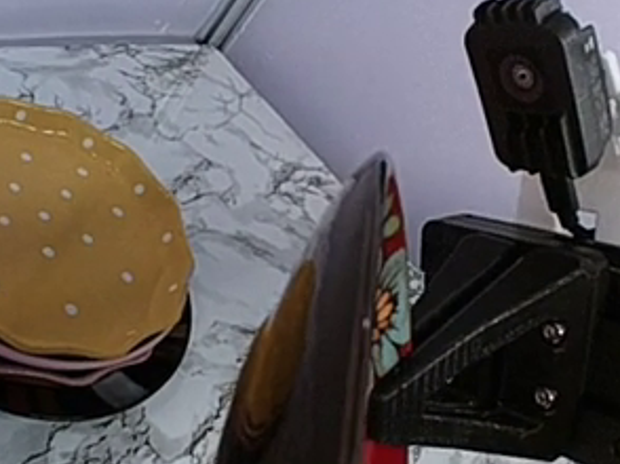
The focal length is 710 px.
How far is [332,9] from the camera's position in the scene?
0.82 metres

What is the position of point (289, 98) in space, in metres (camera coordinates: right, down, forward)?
(-0.023, -0.164, 0.867)

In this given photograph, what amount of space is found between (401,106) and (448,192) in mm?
110

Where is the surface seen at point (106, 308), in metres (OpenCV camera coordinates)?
(-0.117, 0.044, 0.396)

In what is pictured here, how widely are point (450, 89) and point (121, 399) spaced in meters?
0.52

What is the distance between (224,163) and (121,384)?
1.070 ft

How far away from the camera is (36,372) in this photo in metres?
0.34

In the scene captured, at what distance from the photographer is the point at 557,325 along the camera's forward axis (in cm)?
20.0

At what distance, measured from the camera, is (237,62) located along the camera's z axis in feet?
2.94

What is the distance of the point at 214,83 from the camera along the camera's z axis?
782 mm

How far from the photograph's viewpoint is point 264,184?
70.1 centimetres

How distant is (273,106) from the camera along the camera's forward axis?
0.88 m

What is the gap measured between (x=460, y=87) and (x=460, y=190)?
4.46 inches

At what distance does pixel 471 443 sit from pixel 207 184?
480 millimetres

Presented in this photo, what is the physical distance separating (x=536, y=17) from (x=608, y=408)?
0.389ft

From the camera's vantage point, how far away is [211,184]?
2.118 feet

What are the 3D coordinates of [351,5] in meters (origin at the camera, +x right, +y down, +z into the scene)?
(0.051, -0.263, 0.802)

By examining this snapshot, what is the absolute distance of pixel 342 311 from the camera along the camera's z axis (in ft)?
0.23
